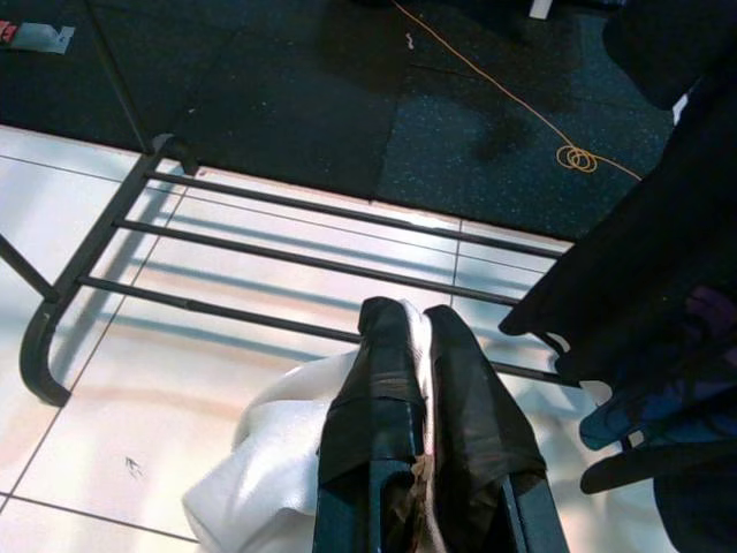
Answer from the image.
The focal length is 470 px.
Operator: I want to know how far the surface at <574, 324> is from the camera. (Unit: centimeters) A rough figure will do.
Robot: 50 centimetres.
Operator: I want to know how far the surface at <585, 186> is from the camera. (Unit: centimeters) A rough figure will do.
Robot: 98 centimetres.
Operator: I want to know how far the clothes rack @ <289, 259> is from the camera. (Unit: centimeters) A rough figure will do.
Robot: 76 centimetres.
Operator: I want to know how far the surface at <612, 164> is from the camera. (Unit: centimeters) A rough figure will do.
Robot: 103 centimetres.
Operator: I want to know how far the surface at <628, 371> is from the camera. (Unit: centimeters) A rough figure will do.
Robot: 46 centimetres.
